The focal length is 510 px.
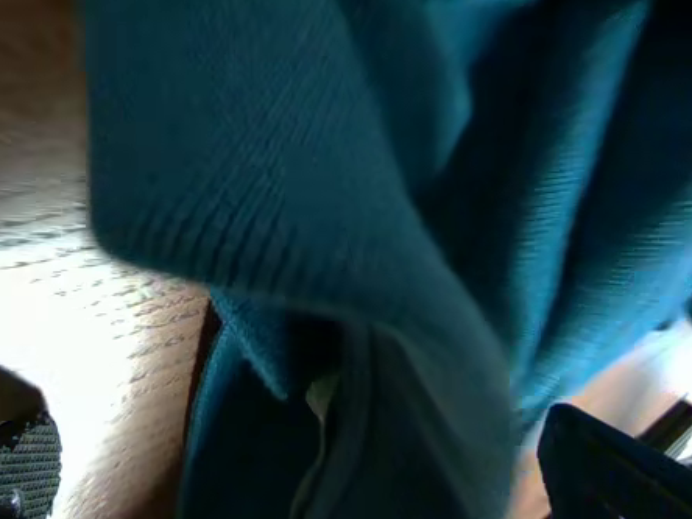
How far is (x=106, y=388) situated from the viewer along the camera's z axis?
9.8 cm

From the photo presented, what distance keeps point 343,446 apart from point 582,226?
0.215 feet

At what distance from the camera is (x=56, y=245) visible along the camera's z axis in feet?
0.259

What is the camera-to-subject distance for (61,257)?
8.0 centimetres

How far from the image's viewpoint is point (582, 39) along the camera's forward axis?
3.90 inches

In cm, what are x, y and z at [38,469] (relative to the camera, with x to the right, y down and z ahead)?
(-5.4, 3.7, 8.2)

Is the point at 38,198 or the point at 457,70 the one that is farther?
the point at 457,70

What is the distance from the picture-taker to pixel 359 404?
0.313 ft

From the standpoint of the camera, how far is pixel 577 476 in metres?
0.077

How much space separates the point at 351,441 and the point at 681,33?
0.099 m

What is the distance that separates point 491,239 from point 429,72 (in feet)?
0.114

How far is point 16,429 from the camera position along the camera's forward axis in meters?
0.077

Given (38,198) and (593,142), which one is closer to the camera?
(38,198)

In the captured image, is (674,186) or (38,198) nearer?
(38,198)

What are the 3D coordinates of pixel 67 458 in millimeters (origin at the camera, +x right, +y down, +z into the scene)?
(-58, 41, 99)

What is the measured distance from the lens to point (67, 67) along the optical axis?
0.227 feet

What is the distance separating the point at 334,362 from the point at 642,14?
0.088 m

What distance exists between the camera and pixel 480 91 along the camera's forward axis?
0.106 metres

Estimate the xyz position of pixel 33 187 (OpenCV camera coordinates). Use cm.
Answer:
(-4.8, -1.1, 7.3)

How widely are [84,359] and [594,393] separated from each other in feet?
1.052
